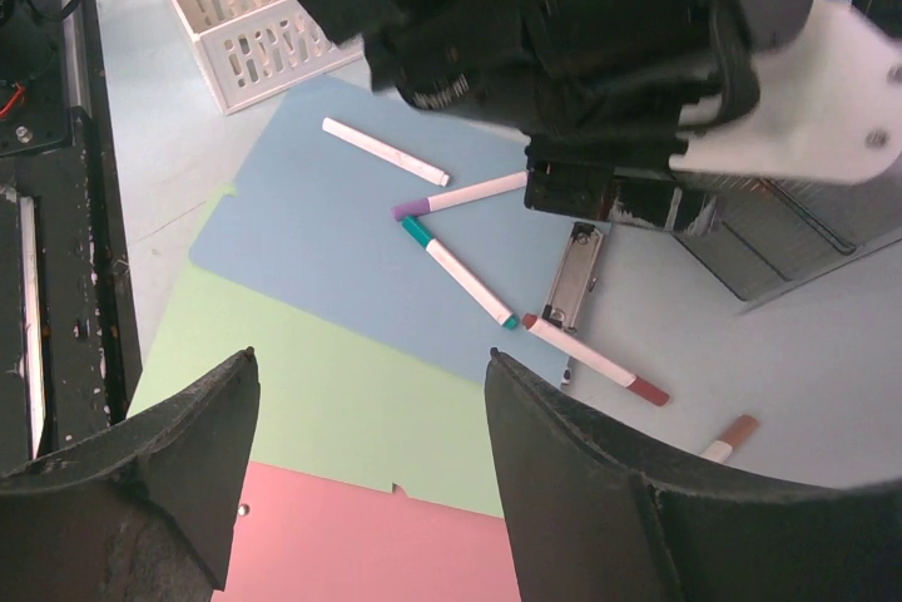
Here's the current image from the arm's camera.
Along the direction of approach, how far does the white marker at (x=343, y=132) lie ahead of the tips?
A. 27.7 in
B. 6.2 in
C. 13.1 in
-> C.
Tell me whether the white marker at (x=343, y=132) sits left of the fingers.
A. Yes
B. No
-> A.
